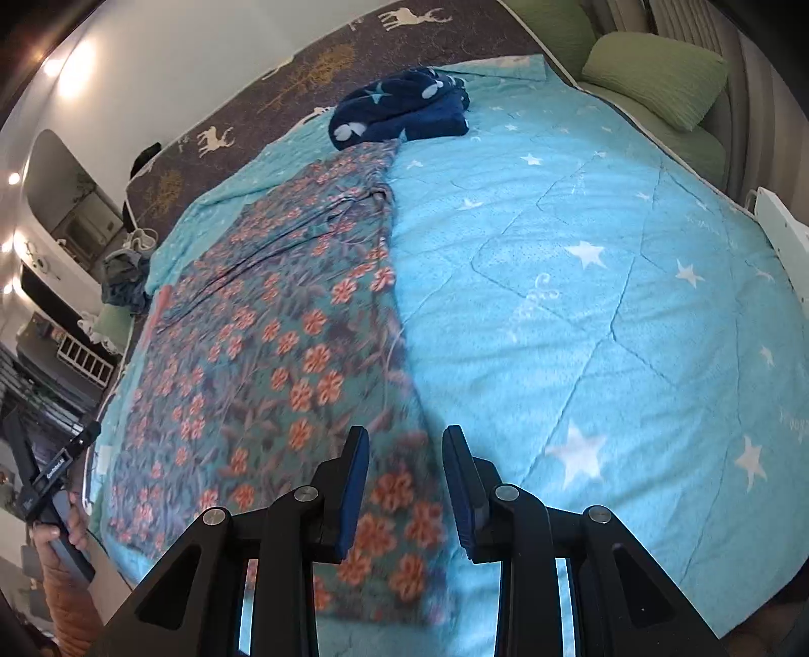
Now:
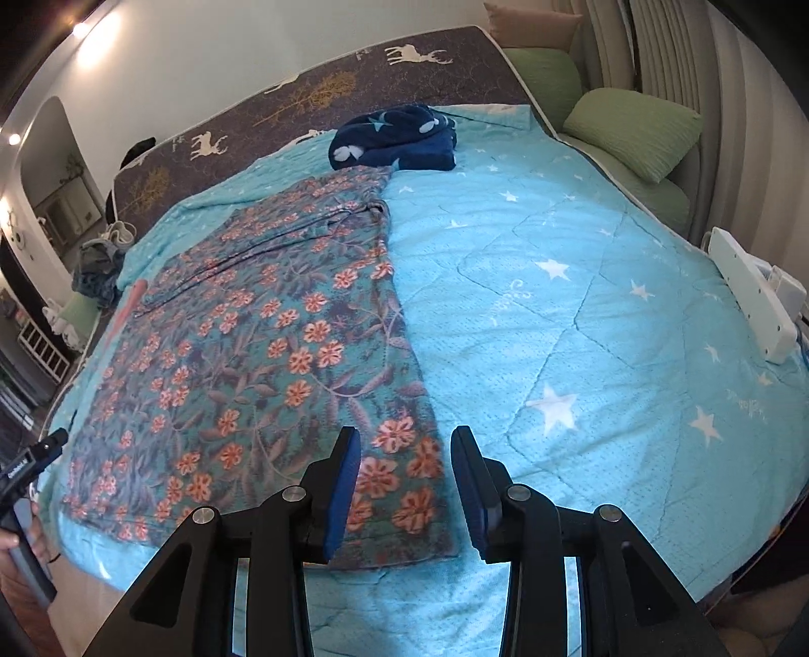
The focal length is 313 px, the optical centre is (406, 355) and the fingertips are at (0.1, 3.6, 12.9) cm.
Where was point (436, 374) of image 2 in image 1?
[441, 416]
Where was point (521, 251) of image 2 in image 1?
[547, 233]
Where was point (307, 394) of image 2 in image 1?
[308, 436]
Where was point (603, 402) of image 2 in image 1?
[638, 440]
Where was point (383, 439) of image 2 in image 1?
[381, 495]
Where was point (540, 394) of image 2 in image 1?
[563, 437]
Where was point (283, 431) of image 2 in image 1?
[288, 476]
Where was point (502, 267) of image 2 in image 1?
[525, 257]
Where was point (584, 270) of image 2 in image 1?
[623, 251]
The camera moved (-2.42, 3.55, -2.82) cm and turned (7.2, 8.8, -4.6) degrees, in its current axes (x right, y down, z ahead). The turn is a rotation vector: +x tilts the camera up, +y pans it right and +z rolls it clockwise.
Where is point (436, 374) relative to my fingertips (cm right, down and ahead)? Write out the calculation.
In image 1: (441, 416)
Lens distortion: small
With the camera's turn undone = (441, 416) rotated by (-7.2, -8.8, 4.6) degrees = (386, 459)
Disparity in y = 459 - 374 = 85 px
Pixels from centre = 459 - 355 = 104 px
Depth = (focal length * move down - pixels from centre * move ahead) / disparity = (313 * 3.55 - 104 * (-2.82)) / 85 = (1111.15 - (-293.28)) / 85 = 1404.43 / 85 = 16.5 cm
Right of the camera = (x - centre x) * depth / focal length = (436 - 406) * 16.5 / 313 = 1.6 cm
Down from the camera = (y - centre y) * depth / focal length = (374 - 355) * 16.5 / 313 = 1.0 cm
From the fingertips = (right, down, depth) - fingertips = (1.6, 1.0, 16.5) - (0.1, 3.6, 12.9) = (1.5, -2.6, 3.6) cm
If I closed now, would that point be between the fingertips? no
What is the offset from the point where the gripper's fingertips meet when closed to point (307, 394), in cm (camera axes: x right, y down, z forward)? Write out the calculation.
In image 1: (308, 436)
Lens distortion: small
With the camera's turn undone = (308, 436) rotated by (-7.2, -8.8, 4.6) degrees = (238, 475)
Disparity in y = 475 - 394 = 81 px
Pixels from centre = 475 - 355 = 120 px
Depth = (focal length * move down - pixels from centre * move ahead) / disparity = (313 * 3.55 - 120 * (-2.82)) / 81 = (1111.15 - (-338.4)) / 81 = 1449.55 / 81 = 17.9 cm
Right of the camera ≈ -5.9 cm
Down from the camera ≈ 2.3 cm
From the fingertips = (right, down, depth) - fingertips = (-5.9, 2.3, 17.9) - (0.1, 3.6, 12.9) = (-6.0, -1.3, 5.0) cm
If I closed now, would that point be between the fingertips? no
